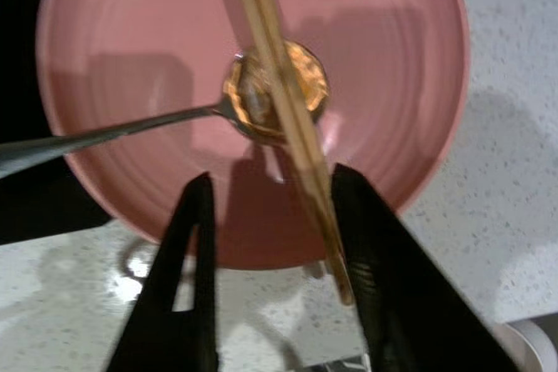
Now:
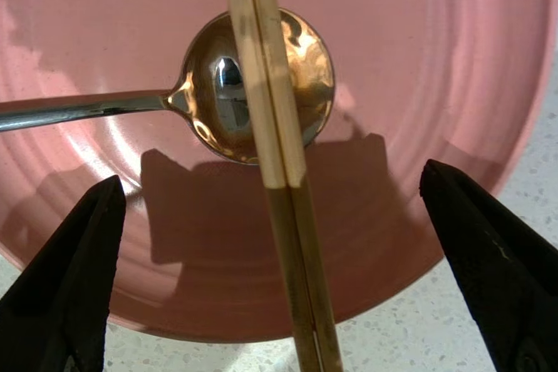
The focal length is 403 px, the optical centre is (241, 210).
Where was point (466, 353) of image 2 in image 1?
[472, 283]
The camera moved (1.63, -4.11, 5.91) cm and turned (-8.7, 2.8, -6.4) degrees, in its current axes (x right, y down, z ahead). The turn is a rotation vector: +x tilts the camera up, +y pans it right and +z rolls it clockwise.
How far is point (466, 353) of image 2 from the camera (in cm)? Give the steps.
Same point in image 1: (472, 283)
Lens distortion: small
With the camera's turn undone = (472, 283) rotated by (8.7, -2.8, 6.4) degrees = (437, 243)
Shift in y = 243 - 353 = -110 px
Pixels from centre = 243 - 210 = 33 px
Depth = (focal length * move down - pixels from centre * move ahead) / shift = (403 * (-4.11) - 33 * 5.91) / (-110) = (-1656.33 - 195.03) / (-110) = -1851.36 / (-110) = 16.8 cm
